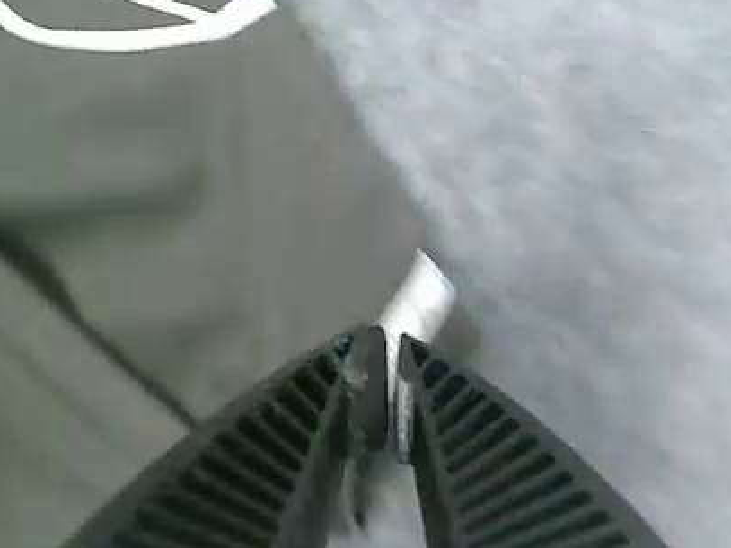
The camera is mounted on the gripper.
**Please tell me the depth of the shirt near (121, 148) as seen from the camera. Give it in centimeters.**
20.5 cm.

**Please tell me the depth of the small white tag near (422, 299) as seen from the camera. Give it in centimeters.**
23.3 cm.

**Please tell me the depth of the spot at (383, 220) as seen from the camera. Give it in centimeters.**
22.7 cm.

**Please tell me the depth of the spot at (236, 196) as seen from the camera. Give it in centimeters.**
21.4 cm.

